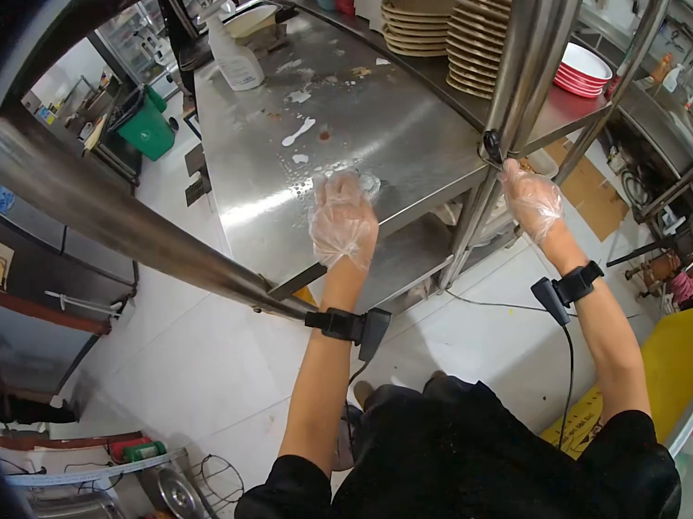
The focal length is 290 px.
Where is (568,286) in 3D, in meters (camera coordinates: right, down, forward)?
(0.277, 0.032, 0.277)

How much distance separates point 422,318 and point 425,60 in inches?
42.73

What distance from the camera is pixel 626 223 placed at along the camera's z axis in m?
1.178

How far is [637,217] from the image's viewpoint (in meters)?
1.162

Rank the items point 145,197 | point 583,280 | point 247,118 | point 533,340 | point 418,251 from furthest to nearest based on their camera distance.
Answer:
point 145,197, point 533,340, point 418,251, point 247,118, point 583,280

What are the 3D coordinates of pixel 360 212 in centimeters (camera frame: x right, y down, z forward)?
(1.7, -6.1, 36.6)

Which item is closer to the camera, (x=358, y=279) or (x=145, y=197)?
(x=358, y=279)

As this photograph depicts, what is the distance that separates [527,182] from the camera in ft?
1.032

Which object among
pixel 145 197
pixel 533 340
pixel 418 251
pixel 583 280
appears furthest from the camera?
pixel 145 197

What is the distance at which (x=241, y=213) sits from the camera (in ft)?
1.525

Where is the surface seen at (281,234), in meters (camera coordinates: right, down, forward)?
(-0.103, -0.039, 0.437)

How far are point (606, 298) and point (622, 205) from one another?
73.85 inches

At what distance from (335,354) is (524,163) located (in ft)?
2.883

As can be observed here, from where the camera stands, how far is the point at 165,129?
1968 millimetres

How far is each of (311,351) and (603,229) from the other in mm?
1909

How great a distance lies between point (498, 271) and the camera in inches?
52.28

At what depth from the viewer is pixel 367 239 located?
36.5 cm

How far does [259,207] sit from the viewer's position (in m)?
0.460

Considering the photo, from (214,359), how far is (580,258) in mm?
1756

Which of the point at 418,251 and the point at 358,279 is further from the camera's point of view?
the point at 418,251

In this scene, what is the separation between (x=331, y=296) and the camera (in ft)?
1.169

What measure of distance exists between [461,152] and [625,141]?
203.5cm

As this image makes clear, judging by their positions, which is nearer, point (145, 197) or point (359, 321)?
point (359, 321)
